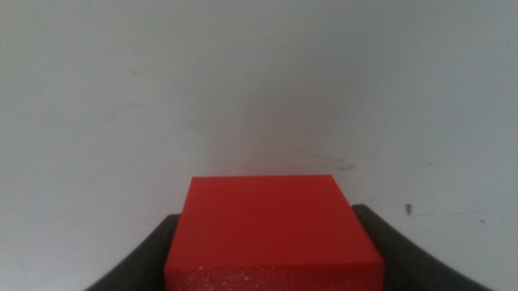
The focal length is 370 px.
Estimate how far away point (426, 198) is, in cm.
15.3
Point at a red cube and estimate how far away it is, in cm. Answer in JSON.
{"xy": [270, 234], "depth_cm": 9.9}
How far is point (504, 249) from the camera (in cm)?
16.2
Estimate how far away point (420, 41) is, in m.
0.135
